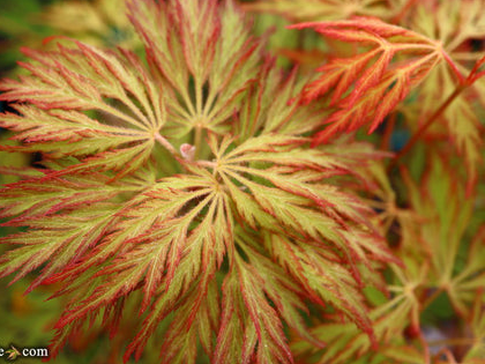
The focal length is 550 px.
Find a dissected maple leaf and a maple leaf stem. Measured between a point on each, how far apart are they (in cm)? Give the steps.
Dissected maple leaf: at (371, 72), depth ~ 14.3 cm
Maple leaf stem: at (427, 124), depth ~ 17.0 cm
Difference in the image plane ~ 2.8 cm
Depth difference = 17.0 - 14.3 = 2.7 cm
Distance = sqrt(difference in the image plane**2 + depth difference**2) = sqrt(2.8**2 + 2.7**2) = 3.9 cm
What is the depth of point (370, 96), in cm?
14.7
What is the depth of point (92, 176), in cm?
14.8
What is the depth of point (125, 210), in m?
0.14
